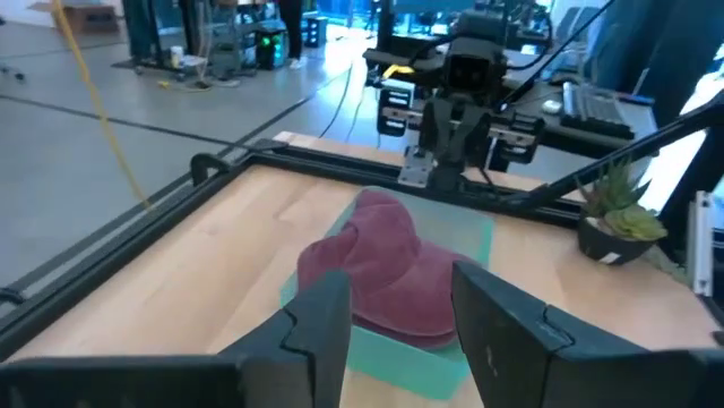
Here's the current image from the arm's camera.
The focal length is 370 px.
Query: At what distance from the camera does the surface at 619,307 appear? Measure in millimeters.
Result: 468
Query: Quick sanity check: the surface at 215,281 more than 300 millimetres out from the camera? Write 1 for yes and 0 for no.
Result: 1
Query: So is the surface at 266,149 further from the camera than 400 millimetres, would you say? Write 1 for yes and 0 for no.
Result: 1
Query: Range to the surface at 619,338? Measure in millimeters.
Result: 60
Query: How far from the camera would you say the surface at 65,120 is? Measure in millimeters.
Result: 2840
Query: Q: distance between the surface at 65,120 and the surface at 619,307? Measure in millimeters.
Result: 3669
Query: So how far away from us is the surface at 59,172 in this picture? Measure in millimeters.
Result: 2185
Query: Report the depth value at the surface at 403,49. Measure in millimeters.
Result: 1047
